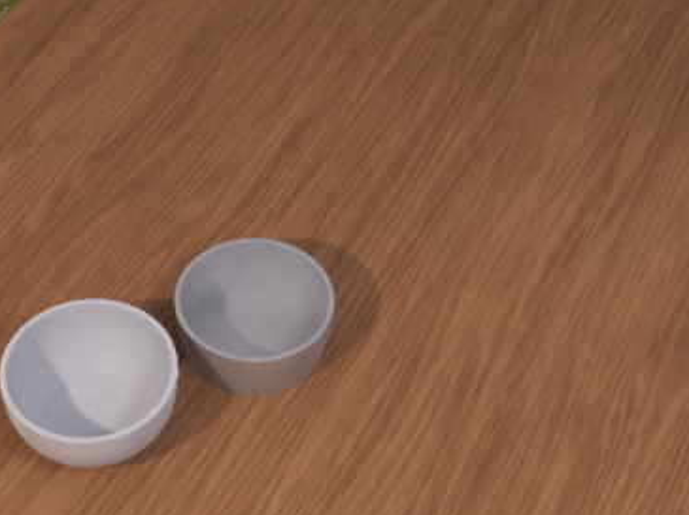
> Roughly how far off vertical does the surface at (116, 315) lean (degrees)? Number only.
5
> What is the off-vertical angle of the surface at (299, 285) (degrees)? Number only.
8
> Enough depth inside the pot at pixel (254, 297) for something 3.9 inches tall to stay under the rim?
No.
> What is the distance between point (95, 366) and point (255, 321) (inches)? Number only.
5.5
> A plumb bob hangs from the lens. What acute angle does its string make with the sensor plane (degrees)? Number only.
49
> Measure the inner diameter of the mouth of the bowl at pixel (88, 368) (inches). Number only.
4.9
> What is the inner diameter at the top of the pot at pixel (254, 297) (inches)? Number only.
4.7
